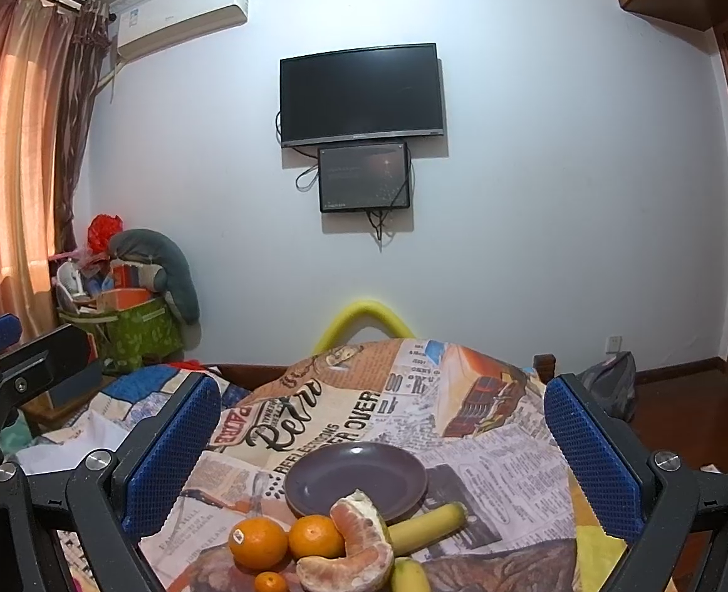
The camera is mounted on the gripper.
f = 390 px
> camera to the empty dark purple plate near (358, 480) distance pls
Answer in cm. A rough figure will do. Format: JSON
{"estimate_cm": 51}
> Which object has the greater depth, the tiny mandarin near (271, 586) or the spot at (398, 552)? Format: JSON
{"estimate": "spot at (398, 552)"}
> Tell me the distance from the viewpoint to the spot at (245, 94). Answer in cm. A rough figure will do. Format: JSON
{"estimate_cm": 166}
> Give an estimate of the distance between the tiny mandarin near (271, 586) and the empty dark purple plate near (358, 480). Answer in cm. A rough figure will do. Format: JSON
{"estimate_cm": 23}
> camera to the spot at (381, 162) distance pls
Answer in cm. A rough figure will do. Format: JSON
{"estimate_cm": 157}
> What's the range from the camera to the spot at (138, 382)? Answer in cm. A rough figure will do. Format: JSON
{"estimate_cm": 109}
> Depth to the spot at (146, 142), please. Answer in cm. A rough figure will do. Format: JSON
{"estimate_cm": 178}
> Could you tell me how far apart the spot at (410, 365) and the spot at (398, 552) really are? Answer in cm. A rough figure will do. Format: JSON
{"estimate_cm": 54}
